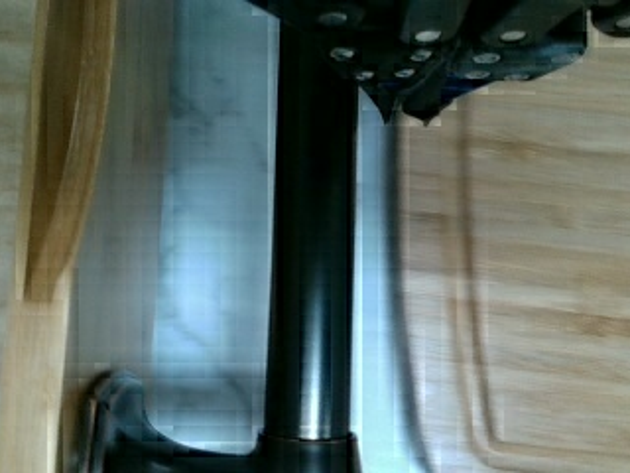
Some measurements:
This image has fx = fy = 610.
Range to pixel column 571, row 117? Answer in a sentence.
The z-distance from the camera to pixel column 571, row 117 is 23.4cm.

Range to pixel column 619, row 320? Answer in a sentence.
The z-distance from the camera to pixel column 619, row 320 is 22.7cm.

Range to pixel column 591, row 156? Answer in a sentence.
The z-distance from the camera to pixel column 591, row 156 is 23.3cm.

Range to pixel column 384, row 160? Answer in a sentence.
The z-distance from the camera to pixel column 384, row 160 is 23.0cm.

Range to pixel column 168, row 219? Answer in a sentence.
The z-distance from the camera to pixel column 168, row 219 is 22.4cm.

